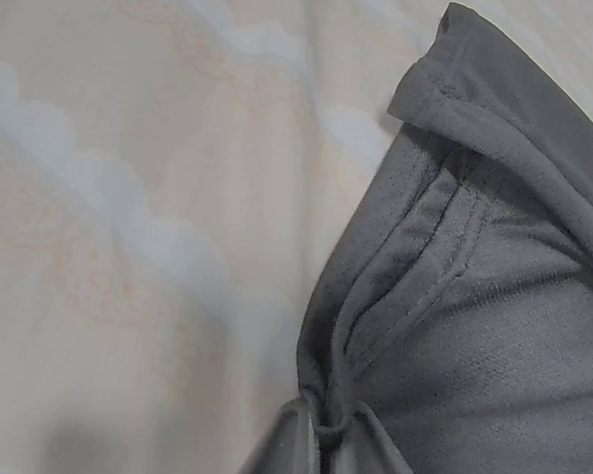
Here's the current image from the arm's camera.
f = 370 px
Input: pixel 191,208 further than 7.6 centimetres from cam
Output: yes
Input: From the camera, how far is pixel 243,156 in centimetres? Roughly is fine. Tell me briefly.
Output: Close to 11 centimetres.
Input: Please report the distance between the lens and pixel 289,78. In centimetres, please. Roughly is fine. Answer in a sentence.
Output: It's roughly 12 centimetres from the lens.
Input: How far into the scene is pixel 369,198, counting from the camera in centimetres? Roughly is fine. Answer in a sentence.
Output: Its depth is about 11 centimetres.
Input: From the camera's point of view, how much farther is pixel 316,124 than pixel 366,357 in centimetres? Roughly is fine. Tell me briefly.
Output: 2 centimetres more distance.
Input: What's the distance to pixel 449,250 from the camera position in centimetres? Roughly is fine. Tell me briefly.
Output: 11 centimetres or so.
